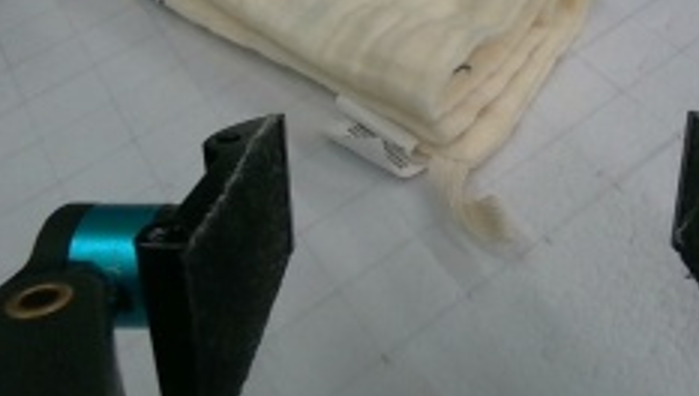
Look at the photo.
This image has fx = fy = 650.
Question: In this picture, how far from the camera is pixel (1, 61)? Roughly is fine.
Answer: 23 centimetres from the camera.

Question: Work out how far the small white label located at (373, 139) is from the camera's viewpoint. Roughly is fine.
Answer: Its depth is about 18 centimetres.

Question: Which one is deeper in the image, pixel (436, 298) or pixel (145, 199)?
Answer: Pixel (145, 199), I'd say.

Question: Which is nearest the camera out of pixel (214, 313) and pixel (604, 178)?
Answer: Pixel (214, 313) is the nearer one.

